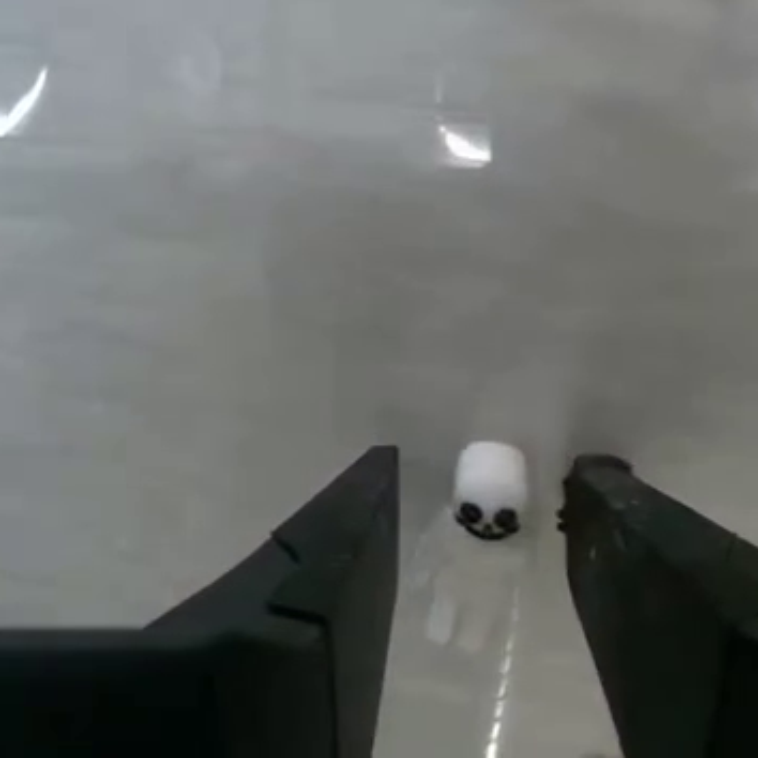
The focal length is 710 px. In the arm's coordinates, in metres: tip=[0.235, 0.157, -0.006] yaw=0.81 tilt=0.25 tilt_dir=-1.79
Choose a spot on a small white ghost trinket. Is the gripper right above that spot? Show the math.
Small white ghost trinket: at (487, 491)
Going straight down, the gripper lands at: (500, 491)
Offset right in the image: about -0.002 m
Offset up in the image: about 0.004 m
Image right, in the arm's axes = (cos(yaw), sin(yaw)) = (cos(0.81), sin(0.81)) = (0.689, 0.724)
Image up, in the arm's axes = (-sin(yaw), cos(yaw)) = (-0.724, 0.689)
Move = offset right * image right + offset up * image up = -0.002 * (0.689, 0.724) + 0.004 * (-0.724, 0.689) = (-0.004, 0.001) m
Goal = tip + move = (0.235, 0.157) + (-0.004, 0.001) = (0.231, 0.158) m
Distance to move = sqrt((-0.004)^2 + 0.001^2) = 0.004 m
Lined up (within 0.02 m)? 0.004 < 0.02, so yes
